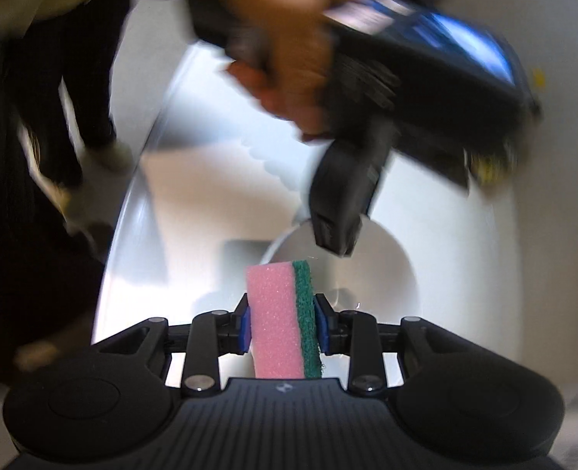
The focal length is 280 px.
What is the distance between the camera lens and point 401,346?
8.1 centimetres

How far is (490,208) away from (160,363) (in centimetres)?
58.8

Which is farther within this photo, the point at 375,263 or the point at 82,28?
the point at 82,28

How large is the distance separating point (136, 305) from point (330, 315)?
6.69 inches

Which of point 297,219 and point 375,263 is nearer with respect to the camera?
point 375,263

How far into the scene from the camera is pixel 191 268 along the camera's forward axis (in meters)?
0.228

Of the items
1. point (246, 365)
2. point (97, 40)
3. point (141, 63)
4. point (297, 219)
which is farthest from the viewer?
point (141, 63)

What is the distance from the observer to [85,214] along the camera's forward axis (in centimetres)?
91.2

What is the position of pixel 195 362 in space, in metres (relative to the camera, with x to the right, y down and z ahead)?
(-0.023, 0.032, 0.065)

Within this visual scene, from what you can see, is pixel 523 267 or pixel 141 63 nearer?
pixel 523 267

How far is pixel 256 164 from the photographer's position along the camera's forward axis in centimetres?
27.7

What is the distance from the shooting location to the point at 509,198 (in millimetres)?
423

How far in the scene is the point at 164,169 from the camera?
0.236 metres

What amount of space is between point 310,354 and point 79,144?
1.265m

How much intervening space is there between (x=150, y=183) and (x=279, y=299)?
17.5 cm

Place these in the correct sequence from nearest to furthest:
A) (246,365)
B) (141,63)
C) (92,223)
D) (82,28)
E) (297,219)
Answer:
(246,365), (297,219), (82,28), (92,223), (141,63)

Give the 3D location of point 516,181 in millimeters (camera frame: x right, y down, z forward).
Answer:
(434, -98, 418)

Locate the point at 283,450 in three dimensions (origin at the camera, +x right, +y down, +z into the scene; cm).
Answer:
(-0.1, 3.7, 4.0)

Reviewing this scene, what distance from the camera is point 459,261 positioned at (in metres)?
0.382

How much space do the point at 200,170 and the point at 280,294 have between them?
6.87 inches

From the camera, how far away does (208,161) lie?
256mm

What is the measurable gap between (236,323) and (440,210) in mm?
384

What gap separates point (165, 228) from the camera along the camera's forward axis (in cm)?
22.6
